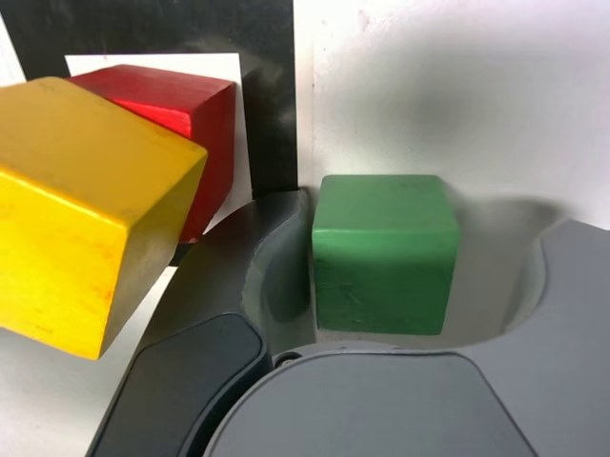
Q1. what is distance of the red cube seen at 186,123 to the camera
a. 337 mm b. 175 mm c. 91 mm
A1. c

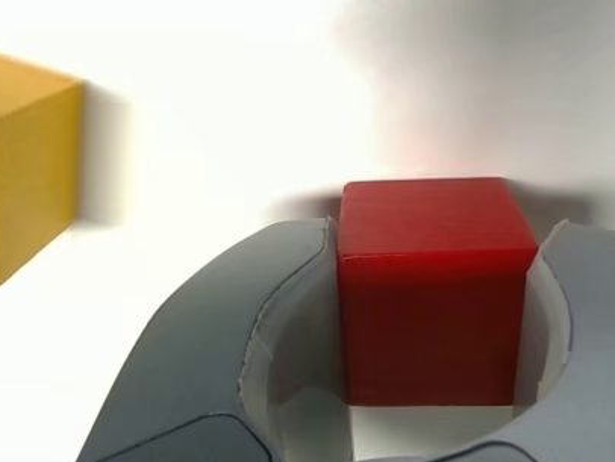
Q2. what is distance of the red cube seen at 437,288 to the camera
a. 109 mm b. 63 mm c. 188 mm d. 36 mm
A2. a

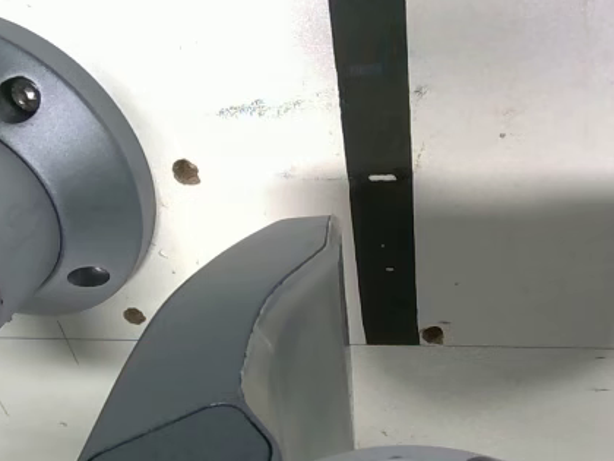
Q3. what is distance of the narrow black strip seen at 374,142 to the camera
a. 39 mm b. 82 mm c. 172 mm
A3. c

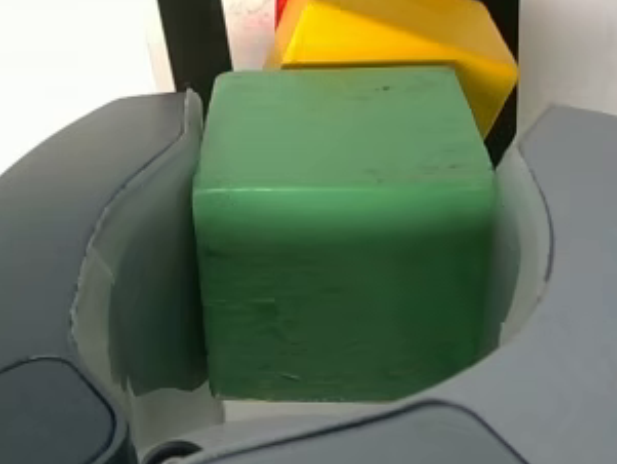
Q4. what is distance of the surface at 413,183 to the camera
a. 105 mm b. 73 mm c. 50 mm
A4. a

